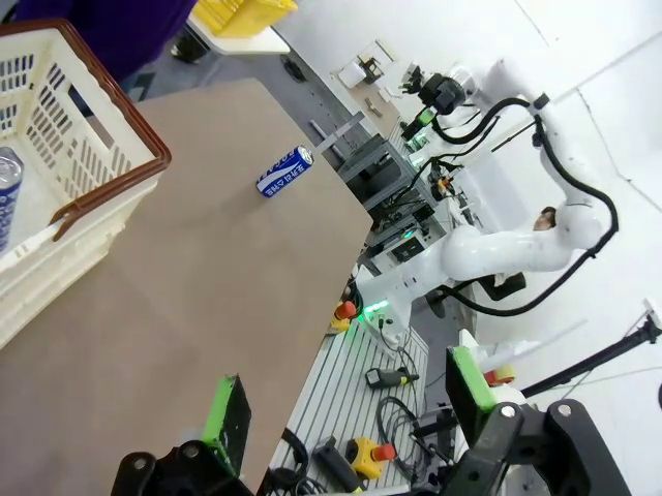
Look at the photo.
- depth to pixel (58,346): 31 cm
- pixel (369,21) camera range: 300 cm
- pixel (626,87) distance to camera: 260 cm
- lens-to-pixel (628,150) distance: 291 cm
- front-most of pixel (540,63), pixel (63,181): pixel (63,181)
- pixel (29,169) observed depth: 36 cm
